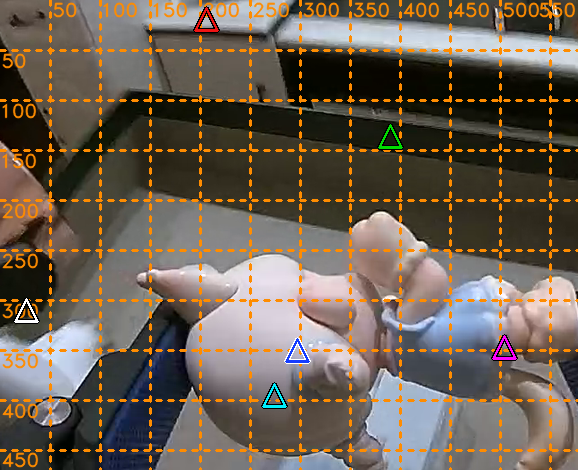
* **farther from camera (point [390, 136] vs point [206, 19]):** point [206, 19]
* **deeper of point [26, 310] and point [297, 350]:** point [26, 310]
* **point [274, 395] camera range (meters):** 0.092
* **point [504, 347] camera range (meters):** 0.087
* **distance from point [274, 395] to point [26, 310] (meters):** 0.071
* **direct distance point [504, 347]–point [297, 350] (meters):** 0.035
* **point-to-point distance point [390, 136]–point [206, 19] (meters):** 0.891
